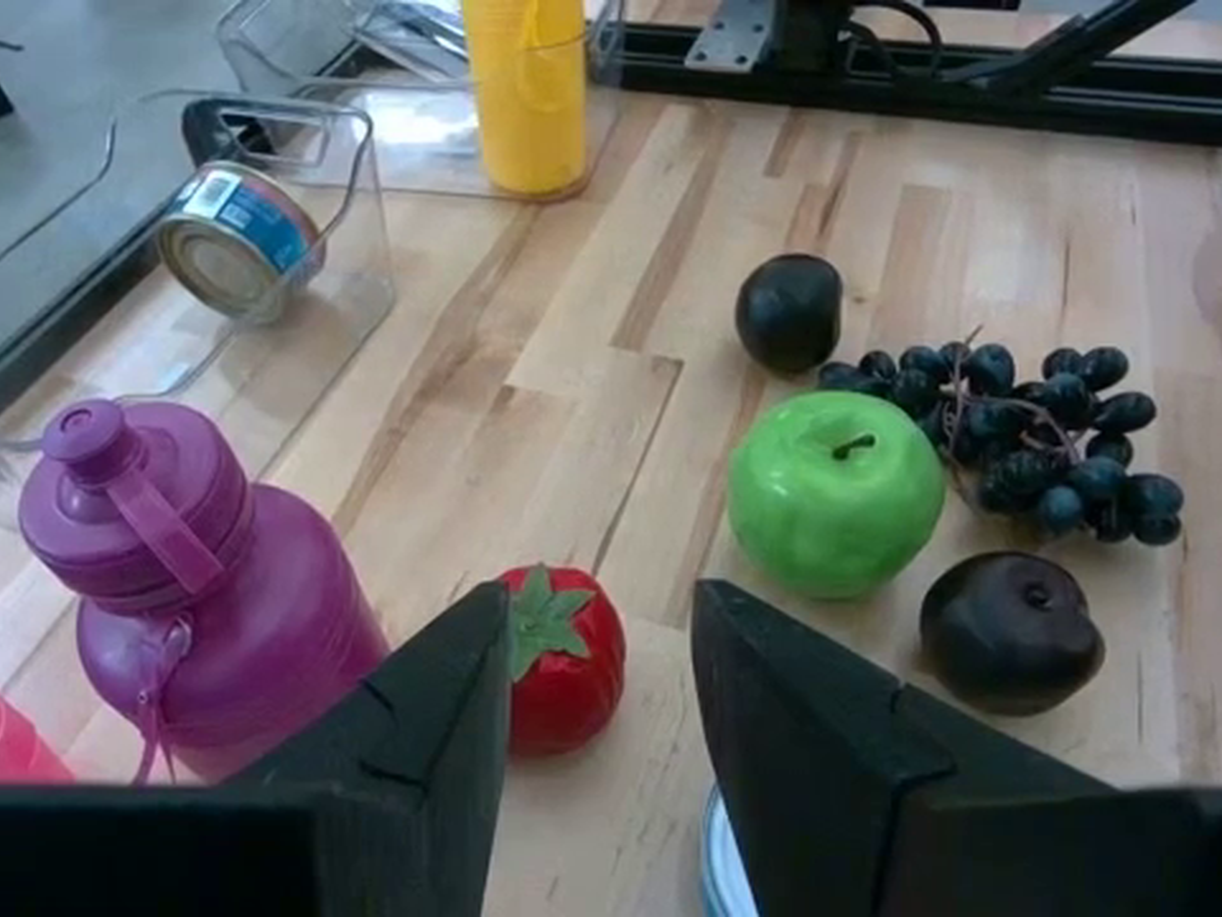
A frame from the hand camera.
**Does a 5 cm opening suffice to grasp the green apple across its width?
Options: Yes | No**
No

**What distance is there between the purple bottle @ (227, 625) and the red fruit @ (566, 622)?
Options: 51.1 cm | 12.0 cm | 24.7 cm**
12.0 cm

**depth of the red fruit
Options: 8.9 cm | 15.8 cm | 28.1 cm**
28.1 cm

